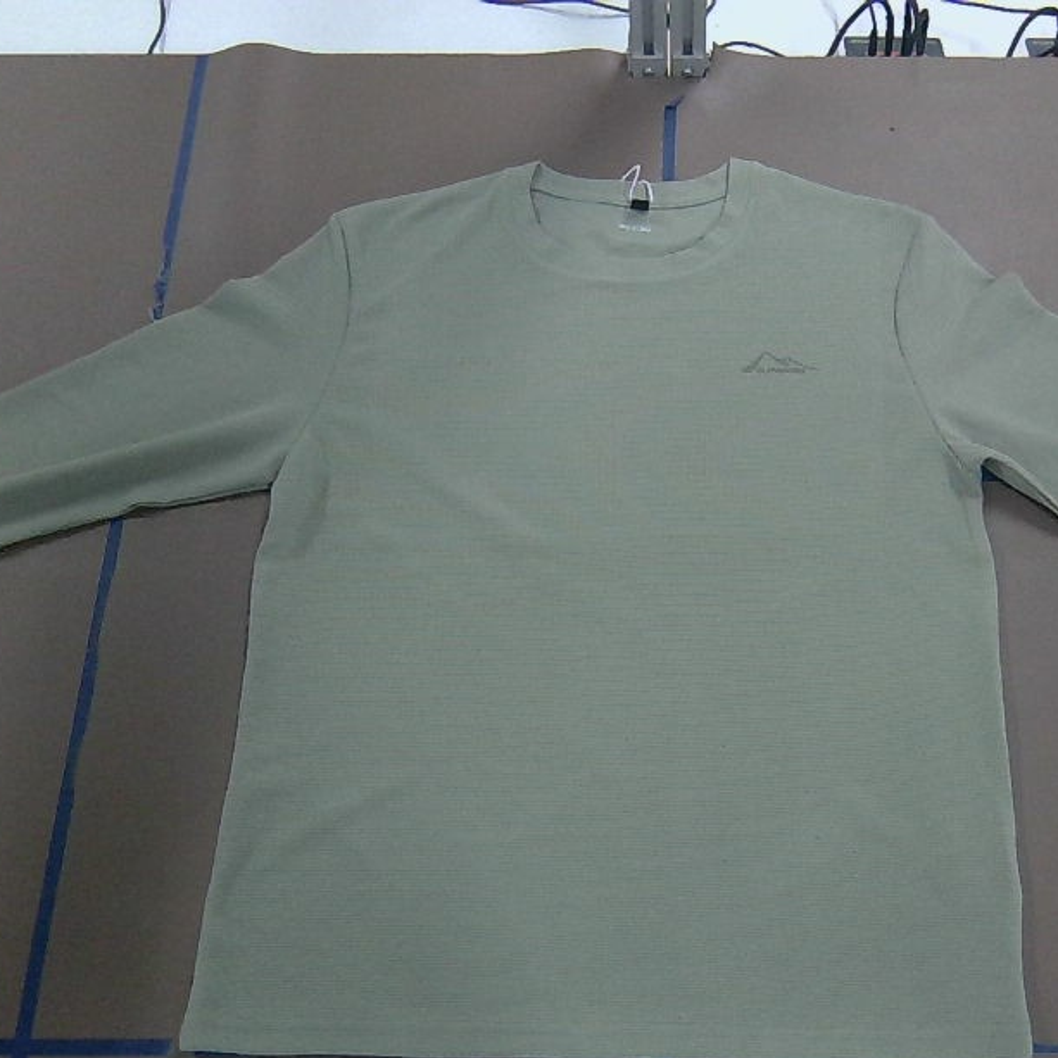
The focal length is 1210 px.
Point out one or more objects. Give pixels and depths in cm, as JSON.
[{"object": "green long-sleeve shirt", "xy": [617, 668], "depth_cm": 84.6}, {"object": "aluminium frame post", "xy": [667, 40], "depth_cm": 98.6}]
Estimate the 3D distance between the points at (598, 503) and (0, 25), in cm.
84.9
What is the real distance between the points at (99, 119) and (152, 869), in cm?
64.5
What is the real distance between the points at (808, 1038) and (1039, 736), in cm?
25.7
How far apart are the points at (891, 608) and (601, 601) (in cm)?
20.7
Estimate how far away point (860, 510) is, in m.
0.89
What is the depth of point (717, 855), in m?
0.80
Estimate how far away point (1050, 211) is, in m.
0.99
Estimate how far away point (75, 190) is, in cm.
98.3
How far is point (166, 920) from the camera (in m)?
0.79
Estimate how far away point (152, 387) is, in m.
0.92
